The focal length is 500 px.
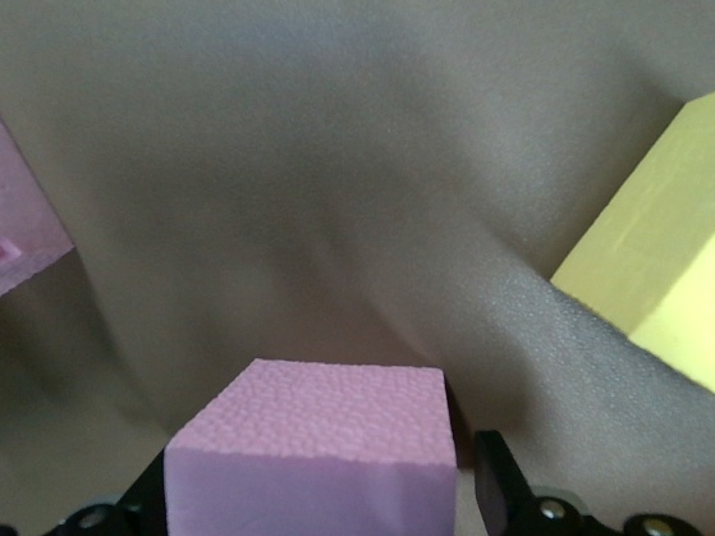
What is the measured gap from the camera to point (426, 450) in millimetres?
95

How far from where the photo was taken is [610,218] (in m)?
0.128

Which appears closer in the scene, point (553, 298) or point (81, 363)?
point (553, 298)

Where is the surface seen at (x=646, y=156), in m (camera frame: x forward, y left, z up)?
(0.132, -0.079, 0.030)

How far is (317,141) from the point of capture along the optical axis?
14.6 centimetres

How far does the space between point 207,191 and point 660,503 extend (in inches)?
6.51

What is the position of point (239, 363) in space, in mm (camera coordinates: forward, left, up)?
(157, 37, -30)

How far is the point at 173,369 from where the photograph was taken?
16.1cm

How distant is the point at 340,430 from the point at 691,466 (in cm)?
11.1

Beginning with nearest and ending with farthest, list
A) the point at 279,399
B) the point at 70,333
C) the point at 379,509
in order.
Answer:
the point at 379,509 → the point at 279,399 → the point at 70,333

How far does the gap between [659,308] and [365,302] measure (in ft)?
0.269

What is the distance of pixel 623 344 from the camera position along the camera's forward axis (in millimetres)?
141

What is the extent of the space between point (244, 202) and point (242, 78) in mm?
37

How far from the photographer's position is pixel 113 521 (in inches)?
4.17

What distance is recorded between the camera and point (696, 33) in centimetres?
12.9

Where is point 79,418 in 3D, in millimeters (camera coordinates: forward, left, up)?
(167, 93, -50)

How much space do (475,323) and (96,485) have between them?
0.138 meters

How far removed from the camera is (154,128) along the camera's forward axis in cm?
15.2

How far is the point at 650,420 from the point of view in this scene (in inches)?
5.60

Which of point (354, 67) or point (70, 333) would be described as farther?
point (70, 333)

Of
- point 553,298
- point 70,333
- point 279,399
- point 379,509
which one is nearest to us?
point 379,509

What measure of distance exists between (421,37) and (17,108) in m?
0.128

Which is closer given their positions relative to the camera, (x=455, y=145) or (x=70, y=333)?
(x=455, y=145)
